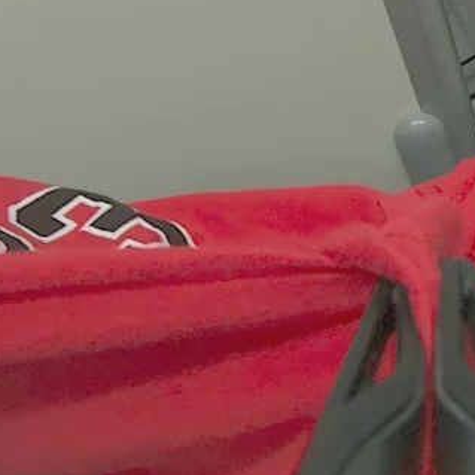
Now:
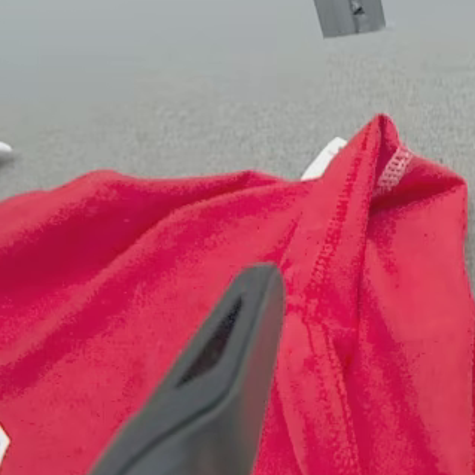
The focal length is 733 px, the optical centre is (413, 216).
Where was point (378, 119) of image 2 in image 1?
moved
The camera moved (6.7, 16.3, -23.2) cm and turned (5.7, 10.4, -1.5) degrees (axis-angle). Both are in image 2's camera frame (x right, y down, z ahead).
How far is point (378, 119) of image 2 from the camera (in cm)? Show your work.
Match in image 1: it moved, so can't triangulate
Depth by eye ≈ 27.4 cm
